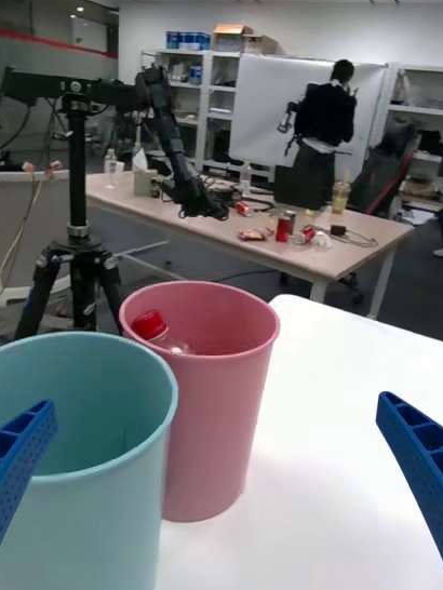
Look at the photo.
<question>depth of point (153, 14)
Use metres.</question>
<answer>7.43 m</answer>
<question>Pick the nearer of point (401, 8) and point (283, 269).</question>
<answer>point (283, 269)</answer>
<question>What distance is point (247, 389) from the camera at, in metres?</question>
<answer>0.41 m</answer>
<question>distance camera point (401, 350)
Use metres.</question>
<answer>0.86 m</answer>
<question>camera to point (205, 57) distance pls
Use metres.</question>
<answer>6.98 m</answer>
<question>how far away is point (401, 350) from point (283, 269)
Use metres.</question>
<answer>0.81 m</answer>
